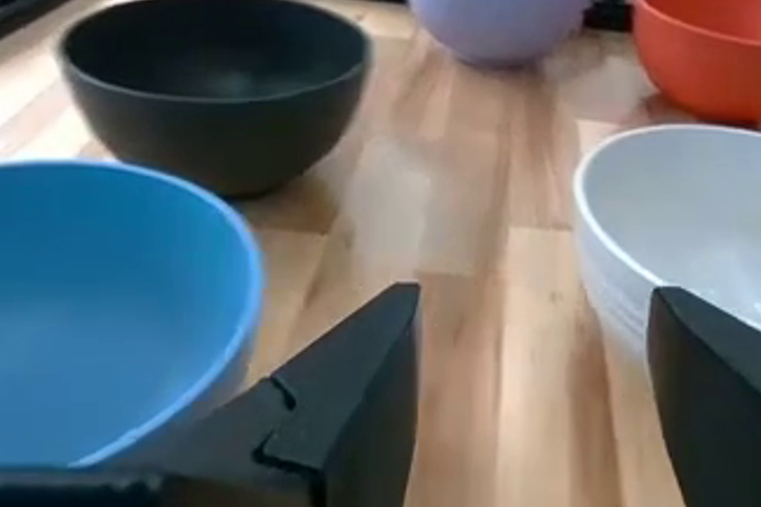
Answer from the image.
How far ahead, along the approach direction, is the lavender bowl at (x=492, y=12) from the gripper fingers? Tell me briefly. Roughly 0.437 m ahead of the tips.
sideways offset the lavender bowl vs gripper
Tell me briefly. Estimate: 0.003 m to the left.
